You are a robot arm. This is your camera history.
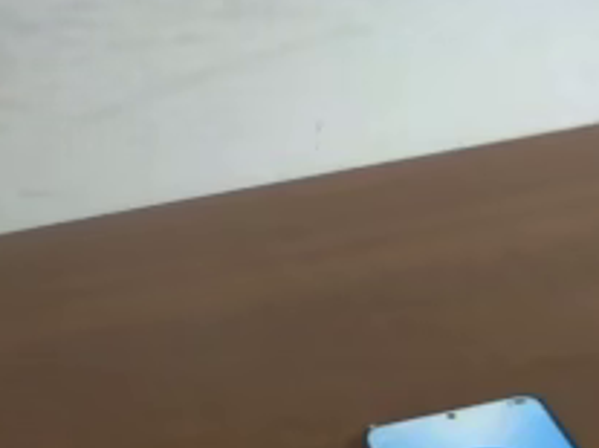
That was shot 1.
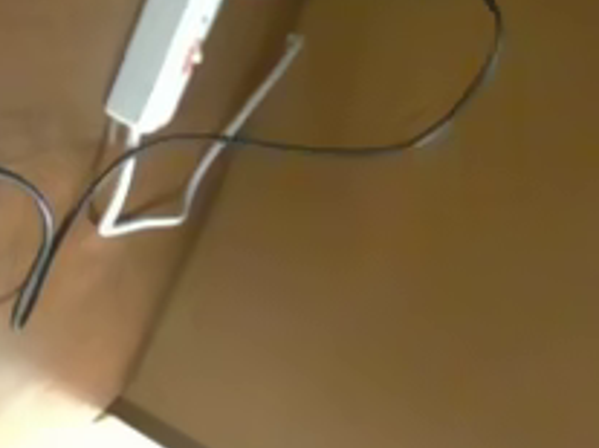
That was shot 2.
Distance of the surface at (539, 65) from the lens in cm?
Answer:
87.1 centimeters
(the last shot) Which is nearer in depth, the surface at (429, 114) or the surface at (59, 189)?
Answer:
the surface at (59, 189)
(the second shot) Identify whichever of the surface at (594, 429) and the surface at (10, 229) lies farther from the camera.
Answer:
the surface at (594, 429)
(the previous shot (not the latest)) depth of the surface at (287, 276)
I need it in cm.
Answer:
51.9 centimeters
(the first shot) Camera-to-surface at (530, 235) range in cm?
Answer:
53.6 centimeters
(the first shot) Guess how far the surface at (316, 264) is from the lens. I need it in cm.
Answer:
53.0 centimeters
